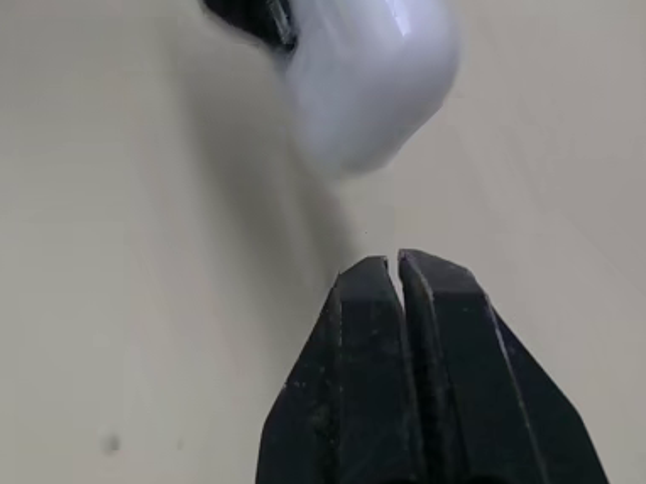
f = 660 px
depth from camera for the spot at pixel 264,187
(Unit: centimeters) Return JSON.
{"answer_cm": 32.0}
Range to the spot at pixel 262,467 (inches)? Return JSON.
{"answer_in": 2.4}
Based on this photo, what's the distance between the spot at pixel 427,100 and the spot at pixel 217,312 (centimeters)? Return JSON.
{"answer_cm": 17.9}
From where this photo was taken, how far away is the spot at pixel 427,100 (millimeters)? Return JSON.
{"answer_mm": 127}
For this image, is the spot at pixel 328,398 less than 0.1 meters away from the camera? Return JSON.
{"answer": true}
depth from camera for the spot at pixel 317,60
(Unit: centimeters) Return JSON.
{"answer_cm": 13.9}
